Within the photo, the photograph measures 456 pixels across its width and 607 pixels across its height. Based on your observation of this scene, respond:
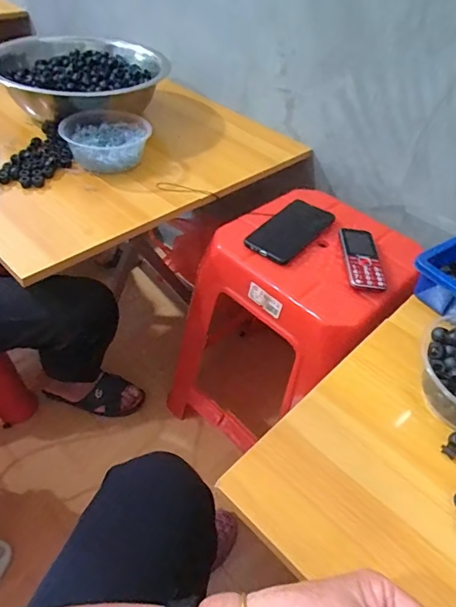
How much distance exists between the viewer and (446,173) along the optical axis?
70.5 cm

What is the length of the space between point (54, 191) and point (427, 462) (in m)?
0.63

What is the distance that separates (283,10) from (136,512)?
2.667 feet

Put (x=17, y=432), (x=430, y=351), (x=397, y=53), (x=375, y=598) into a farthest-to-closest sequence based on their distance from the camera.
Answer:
1. (x=17, y=432)
2. (x=397, y=53)
3. (x=430, y=351)
4. (x=375, y=598)

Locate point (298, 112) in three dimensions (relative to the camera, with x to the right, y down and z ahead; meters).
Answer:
(0.137, -0.371, 0.858)

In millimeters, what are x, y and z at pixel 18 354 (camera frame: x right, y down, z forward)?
(-514, 126, 1085)

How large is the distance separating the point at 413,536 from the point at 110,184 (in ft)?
2.06

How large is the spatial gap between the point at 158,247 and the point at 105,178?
21.54 inches

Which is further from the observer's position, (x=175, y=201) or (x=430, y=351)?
(x=175, y=201)

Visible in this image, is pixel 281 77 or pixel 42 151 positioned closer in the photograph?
pixel 42 151

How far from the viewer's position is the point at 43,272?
0.57 meters

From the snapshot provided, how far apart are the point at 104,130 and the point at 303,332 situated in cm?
48.8

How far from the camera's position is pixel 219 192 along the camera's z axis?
2.384ft

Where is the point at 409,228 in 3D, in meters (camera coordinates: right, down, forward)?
(0.326, -0.135, 0.793)

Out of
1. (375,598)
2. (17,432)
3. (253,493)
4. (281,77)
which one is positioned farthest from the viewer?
(17,432)

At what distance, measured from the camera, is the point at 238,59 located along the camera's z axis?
887 mm

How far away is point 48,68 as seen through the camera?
35.40 inches

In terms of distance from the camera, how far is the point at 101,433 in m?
0.97

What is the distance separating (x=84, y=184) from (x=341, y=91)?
1.537 ft

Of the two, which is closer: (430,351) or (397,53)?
(430,351)

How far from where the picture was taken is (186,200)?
69.5 cm

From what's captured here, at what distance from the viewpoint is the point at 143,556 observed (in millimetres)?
407

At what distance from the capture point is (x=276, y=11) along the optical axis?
0.78 meters
